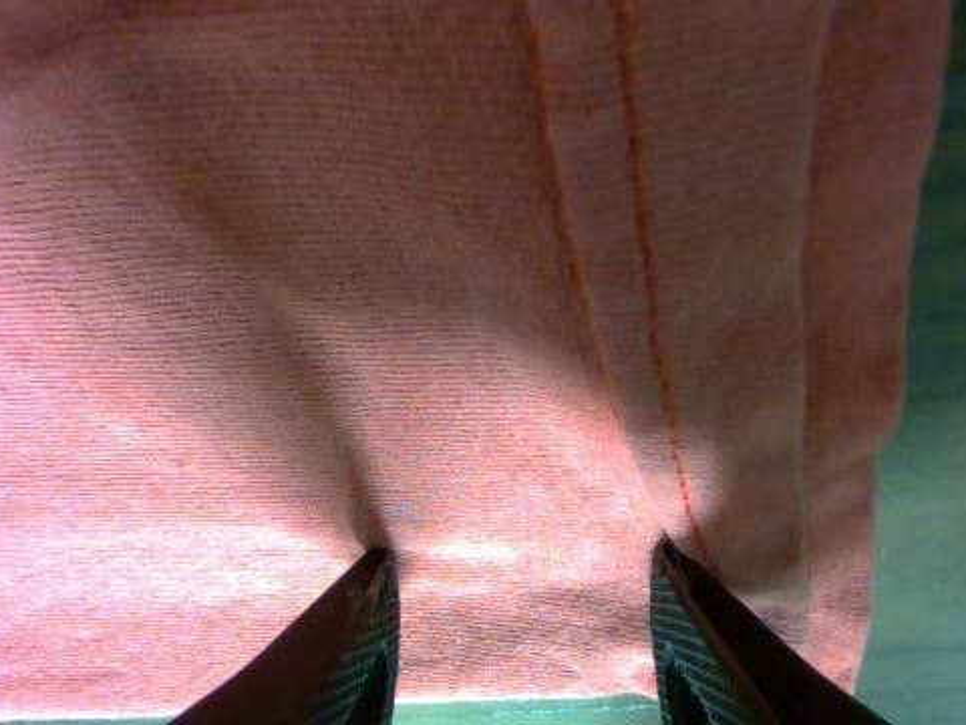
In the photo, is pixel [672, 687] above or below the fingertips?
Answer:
below
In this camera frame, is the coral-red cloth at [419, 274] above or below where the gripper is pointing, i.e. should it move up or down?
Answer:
up
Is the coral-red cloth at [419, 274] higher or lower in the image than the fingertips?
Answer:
higher
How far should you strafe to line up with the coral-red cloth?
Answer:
left 10 millimetres
